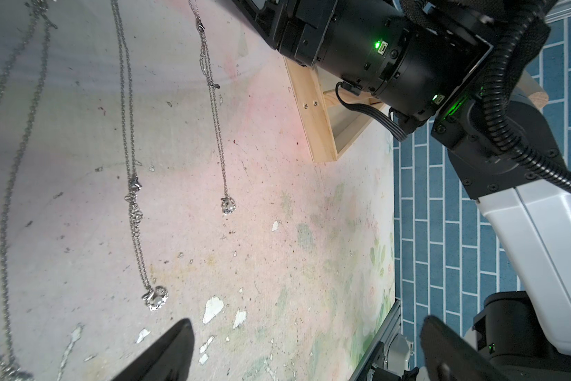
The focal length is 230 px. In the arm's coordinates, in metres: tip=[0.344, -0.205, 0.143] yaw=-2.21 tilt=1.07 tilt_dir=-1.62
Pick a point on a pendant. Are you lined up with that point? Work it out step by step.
Pendant: pixel (154, 298)
Going straight down, the gripper lands at: (156, 268)
Gap right in the picture ≈ 0.000 m
Gap up in the picture ≈ -0.019 m
Picture right, in the arm's axes = (cos(yaw), sin(yaw)) = (cos(-2.21), sin(-2.21)) = (-0.597, -0.803)
Picture up, in the arm's axes = (-sin(yaw), cos(yaw)) = (0.803, -0.597)
Move = gap right · picture right + gap up · picture up = 0.000 · (-0.597, -0.803) + (-0.019) · (0.803, -0.597) = (-0.015, 0.011) m
Target = tip + move = (0.344, -0.205) + (-0.015, 0.011) = (0.329, -0.194) m
Distance to move = √((-0.015)² + 0.011²) = 0.019 m
Lined up (within 0.02 m)? 0.019 < 0.02, so yes
